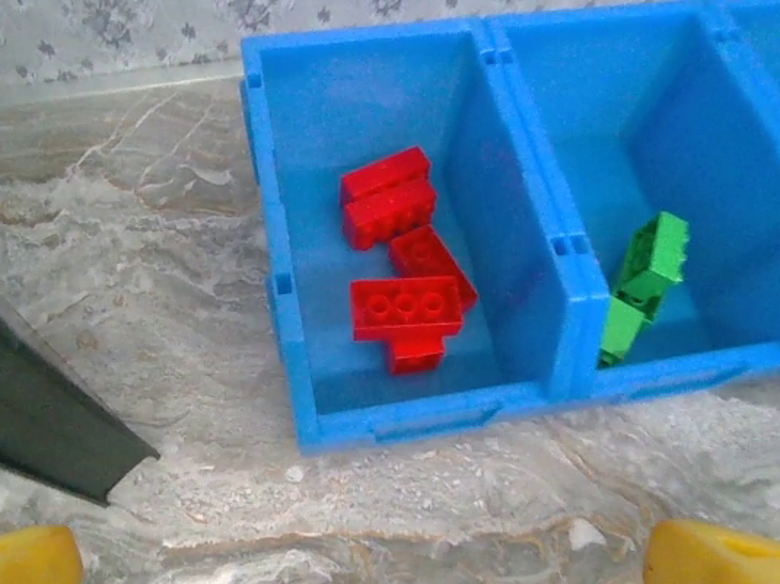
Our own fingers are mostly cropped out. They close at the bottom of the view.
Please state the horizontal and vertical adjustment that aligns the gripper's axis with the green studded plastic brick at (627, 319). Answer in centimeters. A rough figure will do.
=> The gripper should go 17 cm right and 7 cm down.
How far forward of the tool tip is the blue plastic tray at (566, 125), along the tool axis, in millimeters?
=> Approximately 405 mm.
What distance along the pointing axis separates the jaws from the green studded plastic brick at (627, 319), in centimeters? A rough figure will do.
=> Still 27 cm.
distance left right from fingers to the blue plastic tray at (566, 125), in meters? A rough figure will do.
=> About 0.16 m right.
